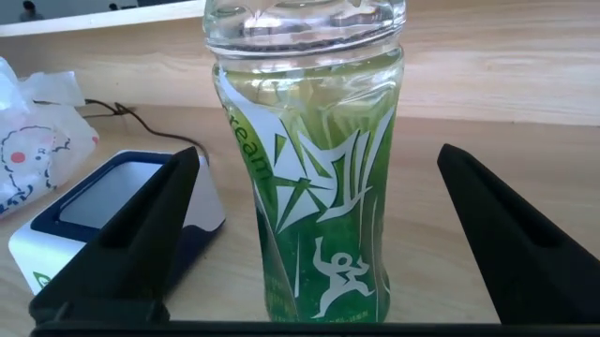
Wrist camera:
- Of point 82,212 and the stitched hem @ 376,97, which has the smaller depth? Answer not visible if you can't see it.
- not visible
- Point to a green label. Answer not visible if you can't see it.
- 314,206
